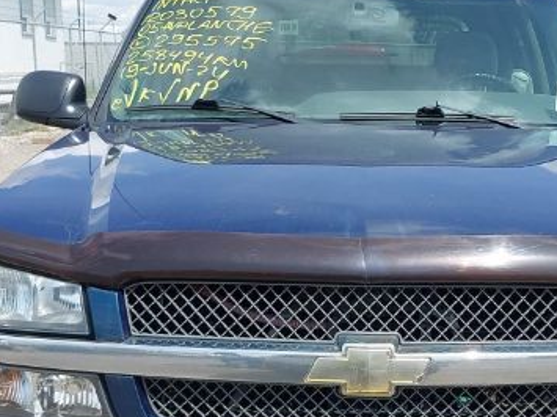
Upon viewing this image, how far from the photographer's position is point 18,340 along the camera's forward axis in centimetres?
235

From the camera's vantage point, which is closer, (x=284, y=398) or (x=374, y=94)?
(x=284, y=398)

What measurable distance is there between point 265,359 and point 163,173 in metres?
0.70

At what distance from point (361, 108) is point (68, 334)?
147cm

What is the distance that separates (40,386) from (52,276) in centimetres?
25

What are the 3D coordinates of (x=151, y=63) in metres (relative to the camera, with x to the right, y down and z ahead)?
(-0.44, -0.51, 3.80)

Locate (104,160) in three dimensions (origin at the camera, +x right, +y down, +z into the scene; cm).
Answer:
(-47, -13, 292)

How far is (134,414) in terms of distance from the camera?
2.29m

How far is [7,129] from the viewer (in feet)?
65.3

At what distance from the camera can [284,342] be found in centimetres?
222

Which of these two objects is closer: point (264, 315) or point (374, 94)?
point (264, 315)

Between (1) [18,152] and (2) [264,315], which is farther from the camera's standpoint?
(1) [18,152]

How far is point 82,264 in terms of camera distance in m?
2.31

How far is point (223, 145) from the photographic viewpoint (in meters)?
3.02

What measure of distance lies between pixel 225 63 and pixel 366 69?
488 millimetres

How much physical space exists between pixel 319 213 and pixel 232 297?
27 centimetres

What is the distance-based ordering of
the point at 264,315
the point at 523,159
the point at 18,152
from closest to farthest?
1. the point at 264,315
2. the point at 523,159
3. the point at 18,152

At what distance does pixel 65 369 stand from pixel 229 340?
1.23 ft

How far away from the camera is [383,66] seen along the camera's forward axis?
3.69 m

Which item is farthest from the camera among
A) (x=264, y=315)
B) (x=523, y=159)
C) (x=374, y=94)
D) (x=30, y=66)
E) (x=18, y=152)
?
(x=30, y=66)

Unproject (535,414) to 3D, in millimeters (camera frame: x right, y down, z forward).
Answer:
(569, 456, 2260)

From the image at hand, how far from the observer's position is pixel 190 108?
350 cm

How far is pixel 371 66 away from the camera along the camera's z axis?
12.1ft
